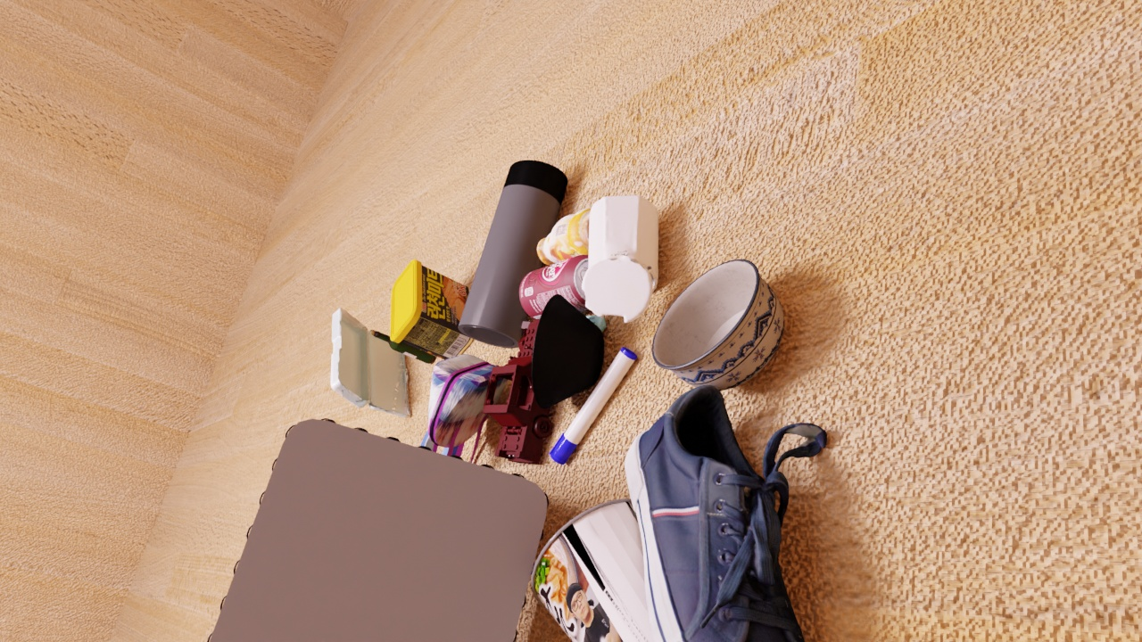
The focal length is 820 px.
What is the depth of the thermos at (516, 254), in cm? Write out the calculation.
Edges: (544, 162), (486, 343)
Physical size across the view ≈ 25.2 cm
Size in the image = √((544 − 486)² + (343 − 162)²) = 190 px
Depth = focal length × physical size ÷ size in the image = 820 × 25.2 ÷ 190 = 108.8 cm
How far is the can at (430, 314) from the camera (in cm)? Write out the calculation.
Edges: (419, 261), (419, 351)
Physical size across the view ≈ 13.3 cm
Size in the image = 351 − 261 = 90 px
Depth = focal length × physical size ÷ size in the image = 820 × 13.3 ÷ 90 = 121.2 cm
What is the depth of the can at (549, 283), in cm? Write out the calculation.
Edges: (518, 292), (583, 292)
Physical size across the view ≈ 7.6 cm
Size in the image = 583 − 518 = 65 px
Depth = focal length × physical size ÷ size in the image = 820 × 7.6 ÷ 65 = 95.9 cm
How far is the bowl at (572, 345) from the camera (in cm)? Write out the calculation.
Edges: (559, 295), (543, 408)
Physical size across the view ≈ 12.1 cm
Size in the image = √((559 − 543)² + (408 − 295)²) = 114 px
Depth = focal length × physical size ÷ size in the image = 820 × 12.1 ÷ 114 = 87.0 cm
